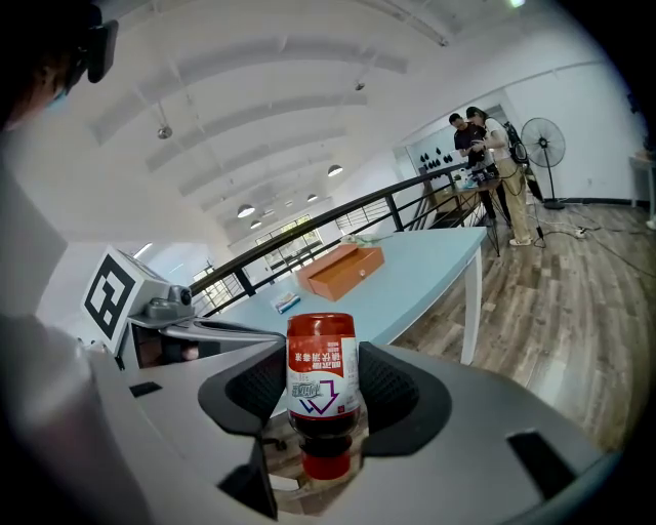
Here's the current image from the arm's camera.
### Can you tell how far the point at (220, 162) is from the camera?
2.614 m.

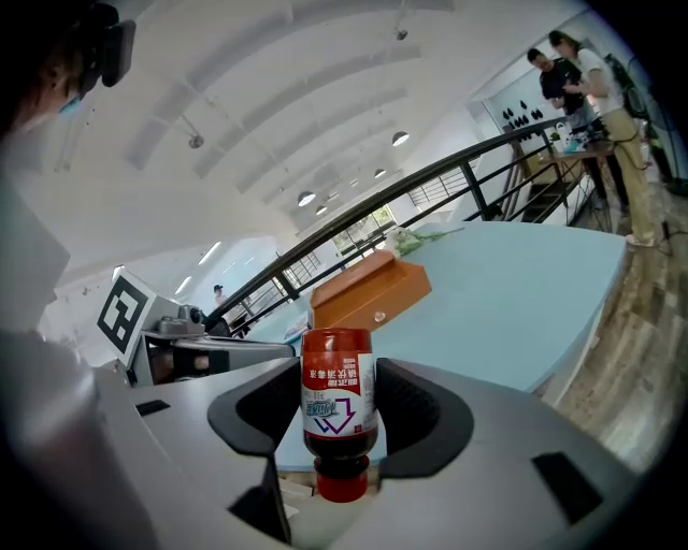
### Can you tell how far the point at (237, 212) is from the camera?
3.465 m.

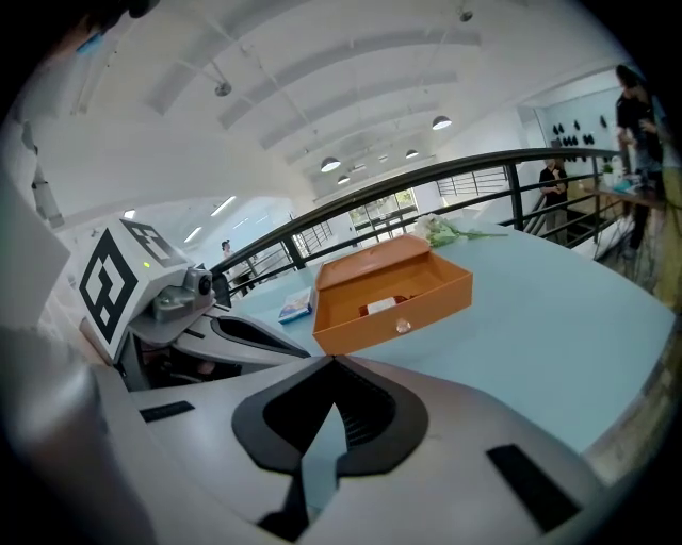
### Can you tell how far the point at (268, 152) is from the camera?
3.060 m.

